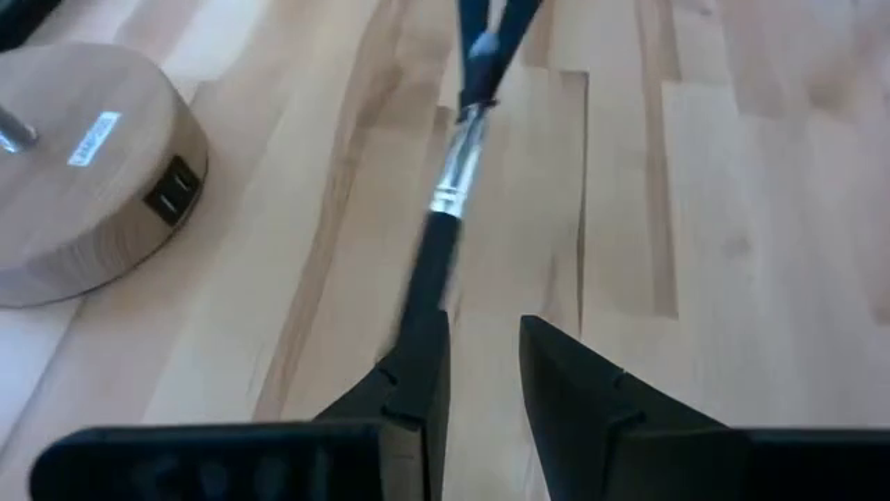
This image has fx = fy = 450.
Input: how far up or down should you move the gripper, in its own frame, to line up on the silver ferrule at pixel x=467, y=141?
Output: up 1.5 inches
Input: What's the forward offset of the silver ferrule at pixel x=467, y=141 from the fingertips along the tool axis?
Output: 2.7 inches
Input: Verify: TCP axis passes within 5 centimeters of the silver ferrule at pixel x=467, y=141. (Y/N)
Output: Y
